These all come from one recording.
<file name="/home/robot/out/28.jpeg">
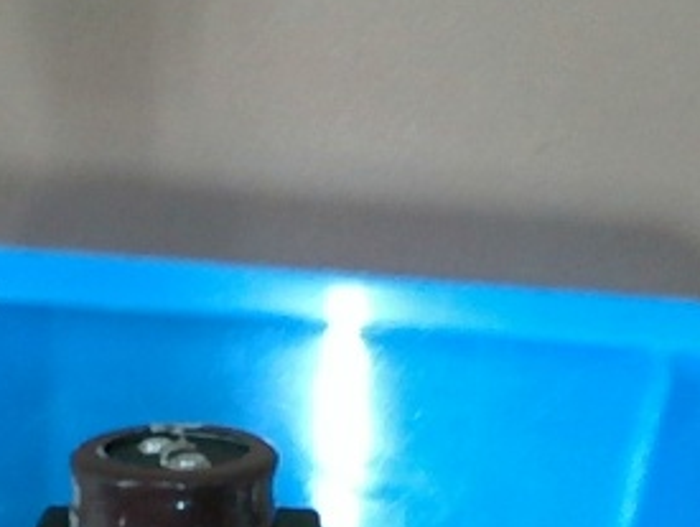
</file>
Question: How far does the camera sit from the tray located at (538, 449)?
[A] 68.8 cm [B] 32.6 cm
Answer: B

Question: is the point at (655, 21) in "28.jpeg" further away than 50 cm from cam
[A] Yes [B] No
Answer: B

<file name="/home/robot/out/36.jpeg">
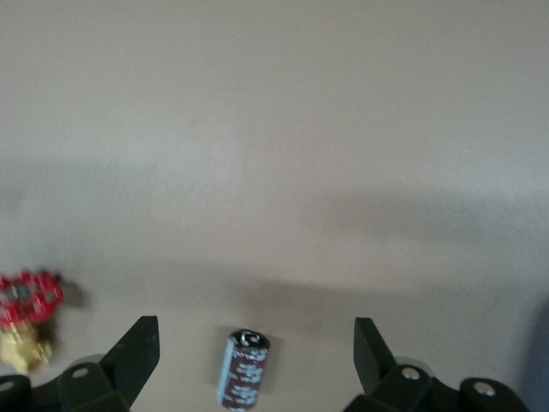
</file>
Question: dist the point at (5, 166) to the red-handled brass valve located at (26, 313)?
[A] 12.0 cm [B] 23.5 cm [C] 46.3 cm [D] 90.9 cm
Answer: A

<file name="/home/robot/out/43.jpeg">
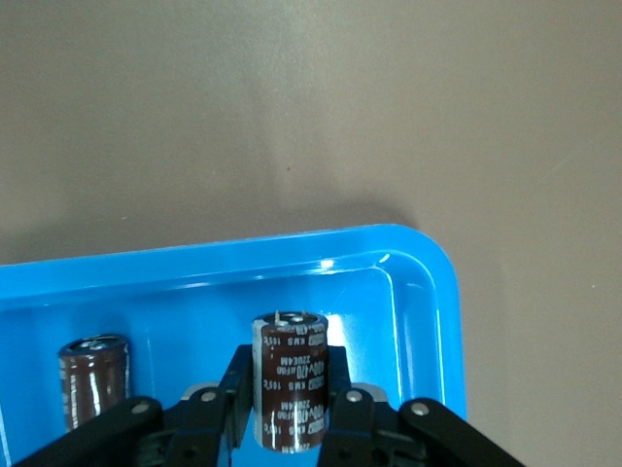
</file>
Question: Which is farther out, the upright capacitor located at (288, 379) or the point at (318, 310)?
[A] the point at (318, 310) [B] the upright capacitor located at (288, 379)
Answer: A

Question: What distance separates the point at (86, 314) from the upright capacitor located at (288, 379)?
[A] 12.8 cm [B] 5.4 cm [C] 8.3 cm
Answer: A

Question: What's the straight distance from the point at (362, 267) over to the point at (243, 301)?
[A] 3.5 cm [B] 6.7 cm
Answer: B

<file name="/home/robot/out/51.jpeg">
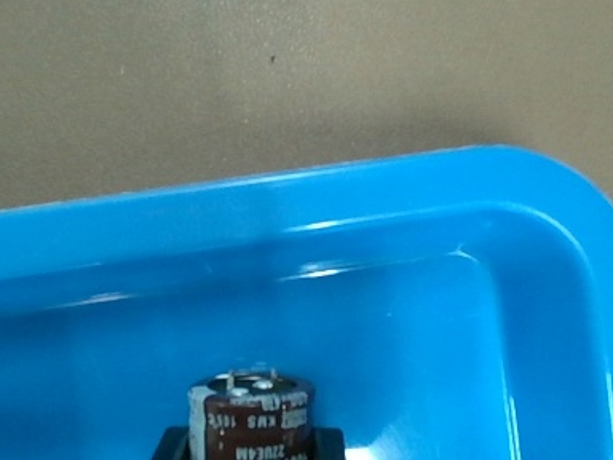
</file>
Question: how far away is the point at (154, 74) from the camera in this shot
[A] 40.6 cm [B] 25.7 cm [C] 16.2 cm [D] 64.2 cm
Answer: C

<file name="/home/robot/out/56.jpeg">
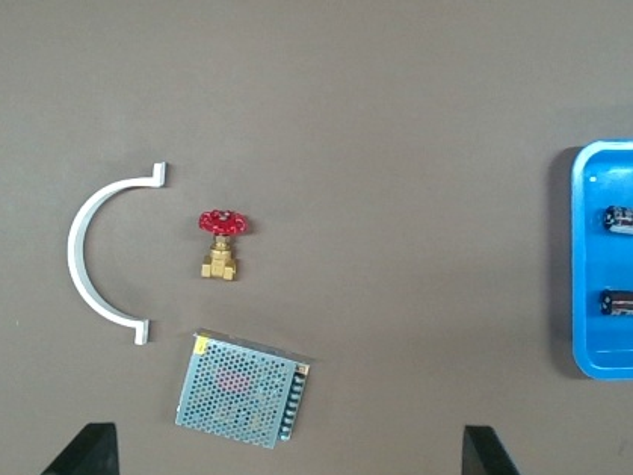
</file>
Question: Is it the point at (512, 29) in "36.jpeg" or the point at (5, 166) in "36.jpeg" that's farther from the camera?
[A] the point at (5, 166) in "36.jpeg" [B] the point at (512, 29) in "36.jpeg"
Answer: A

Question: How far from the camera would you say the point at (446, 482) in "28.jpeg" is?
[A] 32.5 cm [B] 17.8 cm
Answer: A

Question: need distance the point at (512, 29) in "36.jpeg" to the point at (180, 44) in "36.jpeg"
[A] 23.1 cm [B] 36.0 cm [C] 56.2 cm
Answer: A

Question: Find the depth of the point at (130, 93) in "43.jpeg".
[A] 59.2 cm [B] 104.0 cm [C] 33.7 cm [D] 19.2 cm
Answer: D

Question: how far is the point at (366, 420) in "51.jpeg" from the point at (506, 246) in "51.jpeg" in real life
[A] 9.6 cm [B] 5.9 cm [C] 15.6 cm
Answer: B

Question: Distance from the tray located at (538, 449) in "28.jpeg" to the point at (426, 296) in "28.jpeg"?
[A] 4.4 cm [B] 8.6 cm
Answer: B

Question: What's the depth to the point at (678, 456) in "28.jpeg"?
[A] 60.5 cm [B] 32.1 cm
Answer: B

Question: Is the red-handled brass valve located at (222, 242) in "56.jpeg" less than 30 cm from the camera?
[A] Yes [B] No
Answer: B

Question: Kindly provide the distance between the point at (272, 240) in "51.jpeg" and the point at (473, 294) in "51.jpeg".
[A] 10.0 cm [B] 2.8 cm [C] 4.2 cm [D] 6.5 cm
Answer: D

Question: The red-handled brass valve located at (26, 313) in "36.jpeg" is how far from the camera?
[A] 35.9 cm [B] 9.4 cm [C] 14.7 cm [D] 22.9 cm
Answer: D

